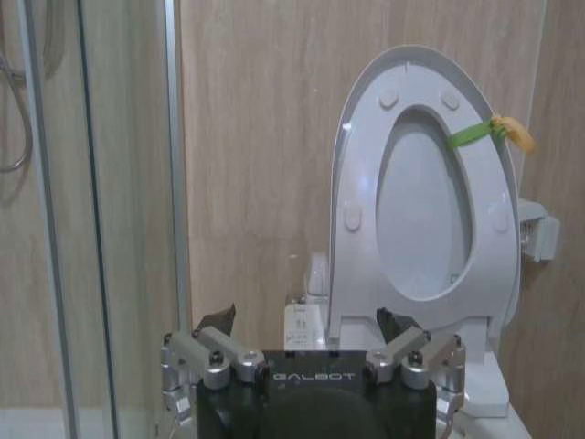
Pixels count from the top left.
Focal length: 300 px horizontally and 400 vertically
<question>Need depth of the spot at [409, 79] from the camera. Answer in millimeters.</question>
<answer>Its depth is about 626 millimeters.</answer>
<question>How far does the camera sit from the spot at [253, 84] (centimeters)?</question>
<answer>It's about 87.3 centimeters away.</answer>
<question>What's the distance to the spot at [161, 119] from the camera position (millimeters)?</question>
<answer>Approximately 826 millimeters.</answer>
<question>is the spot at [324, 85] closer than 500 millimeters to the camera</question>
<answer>no</answer>
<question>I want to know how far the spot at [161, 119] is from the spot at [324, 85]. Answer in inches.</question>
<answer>It comes to 18.7 inches.</answer>
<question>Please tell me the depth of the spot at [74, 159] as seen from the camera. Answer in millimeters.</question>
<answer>523 millimeters, roughly.</answer>
